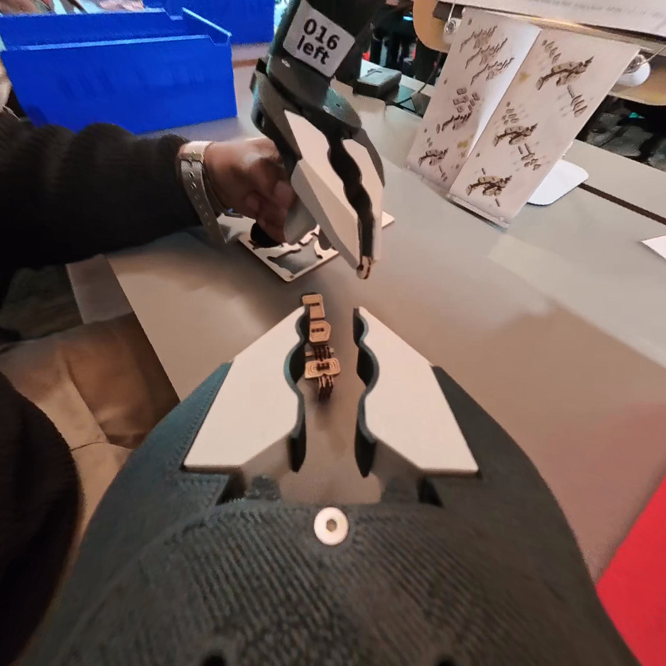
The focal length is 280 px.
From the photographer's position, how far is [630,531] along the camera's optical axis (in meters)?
0.17

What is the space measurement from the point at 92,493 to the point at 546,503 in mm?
316

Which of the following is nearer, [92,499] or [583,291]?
[92,499]

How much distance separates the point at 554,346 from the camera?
0.25 m

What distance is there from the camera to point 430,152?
383mm

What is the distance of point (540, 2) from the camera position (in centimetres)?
28.3

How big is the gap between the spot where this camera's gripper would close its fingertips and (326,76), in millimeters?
185

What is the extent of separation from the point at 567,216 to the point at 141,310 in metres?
0.51

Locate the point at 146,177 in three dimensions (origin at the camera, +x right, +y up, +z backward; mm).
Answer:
(-172, 143, -257)

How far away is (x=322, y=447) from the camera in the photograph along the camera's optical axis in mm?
189

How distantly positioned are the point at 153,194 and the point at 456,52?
376 mm

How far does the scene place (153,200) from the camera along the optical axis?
267mm

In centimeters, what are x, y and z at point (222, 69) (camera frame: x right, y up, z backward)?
(-17.3, 41.4, -43.9)

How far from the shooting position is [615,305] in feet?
0.91

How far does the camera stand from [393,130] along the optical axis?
0.50 meters

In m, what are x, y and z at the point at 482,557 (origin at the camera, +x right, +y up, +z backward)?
(0.025, -0.037, -0.046)

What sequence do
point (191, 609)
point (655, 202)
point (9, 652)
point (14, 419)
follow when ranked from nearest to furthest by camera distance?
1. point (191, 609)
2. point (9, 652)
3. point (14, 419)
4. point (655, 202)

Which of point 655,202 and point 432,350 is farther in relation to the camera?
point 655,202

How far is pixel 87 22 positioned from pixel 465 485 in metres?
0.80

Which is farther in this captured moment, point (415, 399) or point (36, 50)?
point (36, 50)

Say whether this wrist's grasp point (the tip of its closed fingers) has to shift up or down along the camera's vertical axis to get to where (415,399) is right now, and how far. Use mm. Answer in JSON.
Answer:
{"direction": "down", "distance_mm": 34}

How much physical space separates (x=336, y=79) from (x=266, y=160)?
0.64 m

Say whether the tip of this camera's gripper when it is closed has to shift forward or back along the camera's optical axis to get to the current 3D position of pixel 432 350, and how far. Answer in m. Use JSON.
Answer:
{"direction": "forward", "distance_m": 0.086}

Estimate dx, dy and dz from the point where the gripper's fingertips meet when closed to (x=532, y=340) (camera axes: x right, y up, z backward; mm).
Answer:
(178, -21, -96)

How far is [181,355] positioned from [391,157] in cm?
42.2

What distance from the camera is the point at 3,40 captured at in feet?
1.39

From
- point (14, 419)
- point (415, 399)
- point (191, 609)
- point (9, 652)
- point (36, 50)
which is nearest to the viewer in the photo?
point (191, 609)
